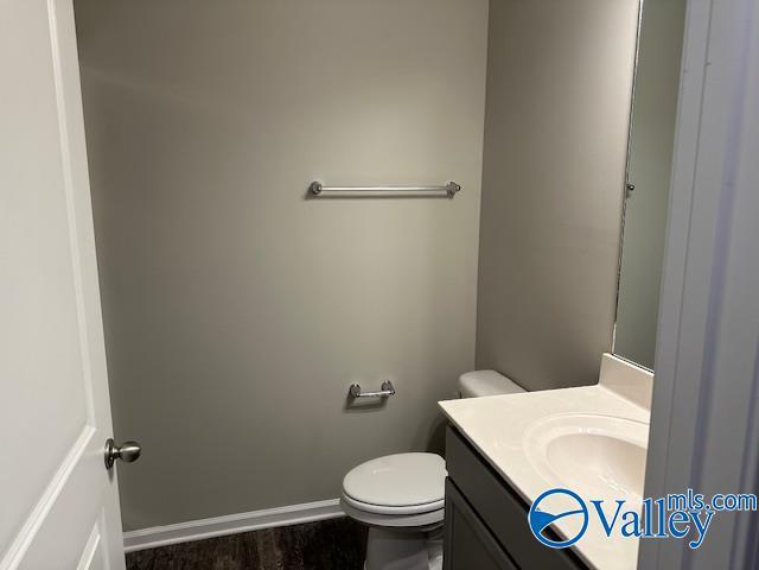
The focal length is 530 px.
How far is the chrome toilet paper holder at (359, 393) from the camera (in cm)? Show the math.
Edges: (348, 392), (394, 389)
Actual span: about 20.2 cm
Span in pixels = sqrt((394 - 348)^2 + (392 - 389)^2) = 46 px
Depth = focal length * actual span / span in pixels = 530 * 20.2 / 46 = 232.7 cm
